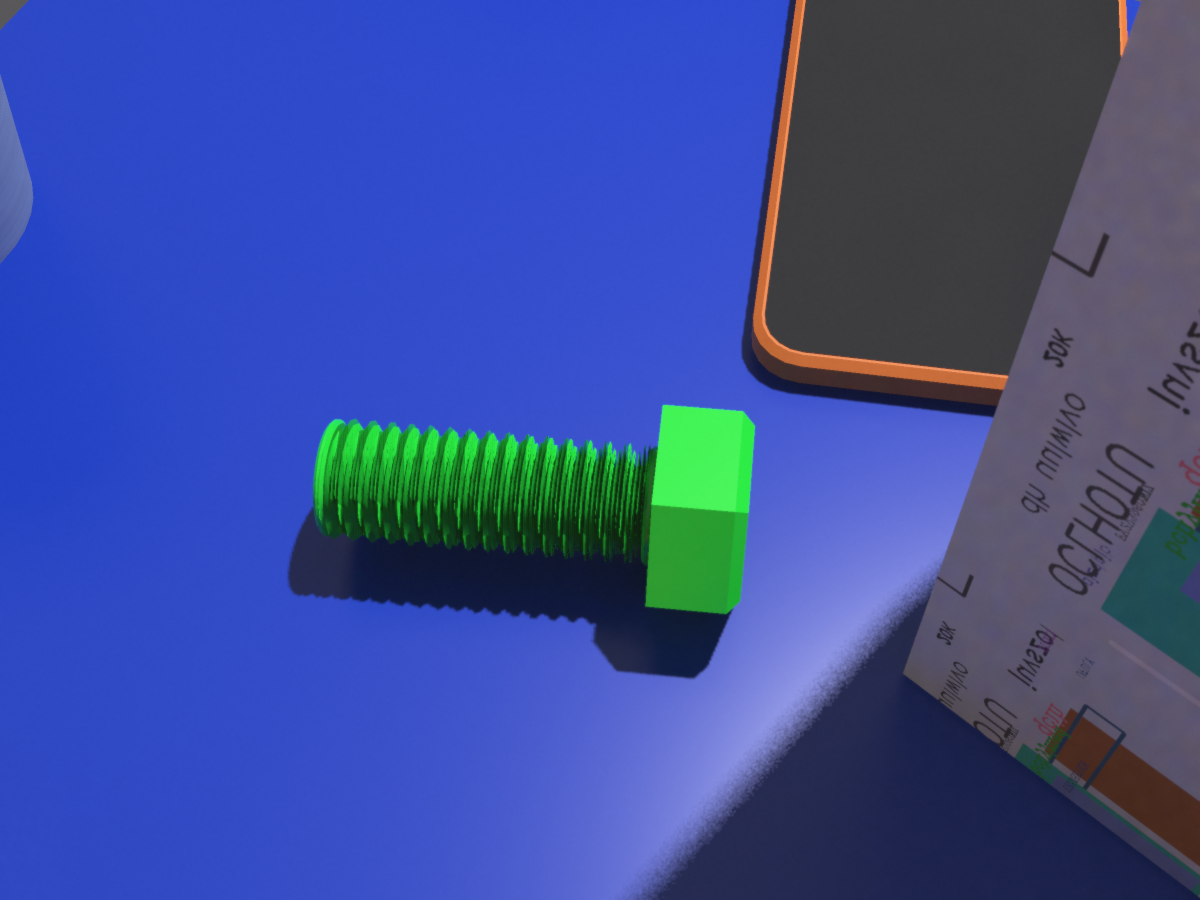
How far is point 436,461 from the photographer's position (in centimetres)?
23.3

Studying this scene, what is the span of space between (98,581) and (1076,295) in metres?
0.170

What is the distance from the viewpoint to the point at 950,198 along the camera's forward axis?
27.9cm

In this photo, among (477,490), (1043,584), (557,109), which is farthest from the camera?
(557,109)

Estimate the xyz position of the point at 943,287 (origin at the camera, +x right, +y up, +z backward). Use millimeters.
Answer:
(62, 30, -268)

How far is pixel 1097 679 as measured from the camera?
7.70 inches

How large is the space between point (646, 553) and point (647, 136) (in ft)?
0.354

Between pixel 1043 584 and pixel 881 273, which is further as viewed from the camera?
pixel 881 273

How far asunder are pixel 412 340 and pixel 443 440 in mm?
46

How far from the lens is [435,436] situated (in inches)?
9.41

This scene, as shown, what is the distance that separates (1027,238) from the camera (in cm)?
27.4

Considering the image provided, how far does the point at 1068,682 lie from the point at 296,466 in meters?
0.135

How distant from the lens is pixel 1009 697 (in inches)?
8.49

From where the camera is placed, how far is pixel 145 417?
0.267 m

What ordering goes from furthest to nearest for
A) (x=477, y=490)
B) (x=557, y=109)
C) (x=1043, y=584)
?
(x=557, y=109) > (x=477, y=490) > (x=1043, y=584)

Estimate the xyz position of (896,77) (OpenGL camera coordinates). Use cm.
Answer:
(6.0, 7.5, -29.7)

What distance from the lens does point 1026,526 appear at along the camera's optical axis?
0.603 feet

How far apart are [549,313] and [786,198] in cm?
5.0

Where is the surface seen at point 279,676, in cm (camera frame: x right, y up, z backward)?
(-5.2, -3.7, -23.9)

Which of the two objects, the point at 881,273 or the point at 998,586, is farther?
the point at 881,273

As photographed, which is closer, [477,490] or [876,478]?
[477,490]

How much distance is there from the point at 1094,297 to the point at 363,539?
0.462ft

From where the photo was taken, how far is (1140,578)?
0.571 feet
